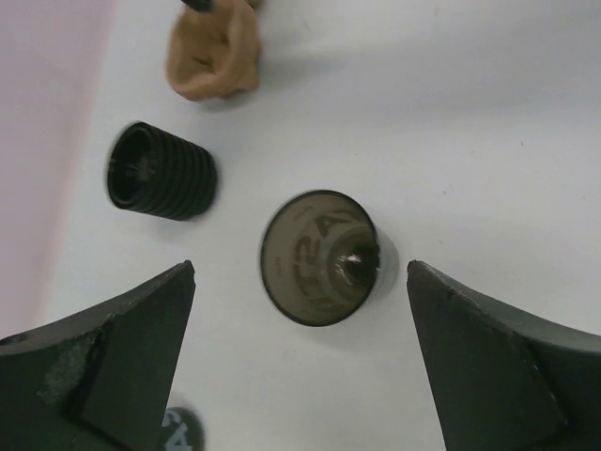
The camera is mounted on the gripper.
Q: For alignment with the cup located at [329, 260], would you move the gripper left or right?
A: right
